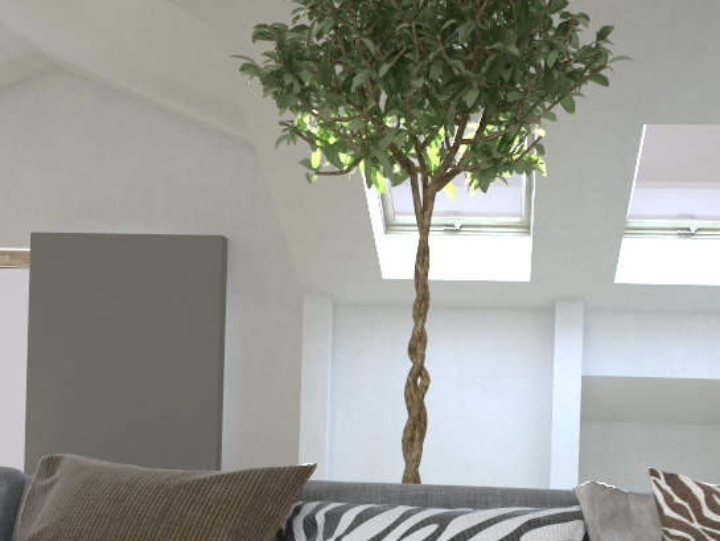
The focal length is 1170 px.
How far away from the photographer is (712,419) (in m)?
9.13

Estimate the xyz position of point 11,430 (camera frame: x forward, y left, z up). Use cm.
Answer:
(1020, 303, -139)

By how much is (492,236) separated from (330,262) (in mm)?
1159

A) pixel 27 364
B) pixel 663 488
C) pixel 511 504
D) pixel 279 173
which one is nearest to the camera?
pixel 663 488

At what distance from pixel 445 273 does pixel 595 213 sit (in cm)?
133

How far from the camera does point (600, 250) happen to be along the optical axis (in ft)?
25.8

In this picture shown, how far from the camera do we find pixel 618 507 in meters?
1.98

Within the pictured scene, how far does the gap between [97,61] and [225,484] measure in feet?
24.7

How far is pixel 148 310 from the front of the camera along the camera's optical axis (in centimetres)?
962

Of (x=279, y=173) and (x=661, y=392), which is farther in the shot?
(x=661, y=392)

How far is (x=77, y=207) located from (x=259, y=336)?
1914mm

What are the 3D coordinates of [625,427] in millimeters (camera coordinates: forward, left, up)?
(9308, -2140, -1257)

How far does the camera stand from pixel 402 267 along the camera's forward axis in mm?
8456

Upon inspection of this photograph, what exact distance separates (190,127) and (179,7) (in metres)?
4.00

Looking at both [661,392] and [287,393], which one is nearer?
[661,392]

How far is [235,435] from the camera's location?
31.9 feet

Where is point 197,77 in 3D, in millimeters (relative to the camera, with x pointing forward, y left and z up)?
(7891, 1049, 1232)

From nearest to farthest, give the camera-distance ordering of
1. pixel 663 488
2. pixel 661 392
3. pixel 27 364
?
1. pixel 663 488
2. pixel 661 392
3. pixel 27 364

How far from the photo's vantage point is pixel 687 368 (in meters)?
8.48

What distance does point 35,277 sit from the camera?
32.1ft

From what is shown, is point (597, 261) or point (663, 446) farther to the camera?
point (663, 446)

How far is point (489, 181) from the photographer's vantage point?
2.58 m

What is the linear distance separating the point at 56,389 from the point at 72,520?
312 inches
